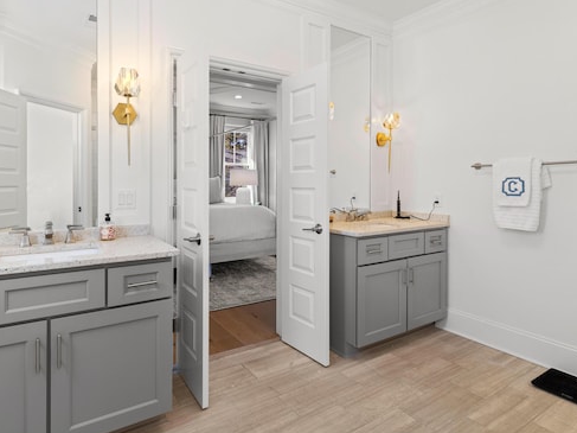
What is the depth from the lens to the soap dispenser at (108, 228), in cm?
218.2
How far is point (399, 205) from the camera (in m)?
3.44
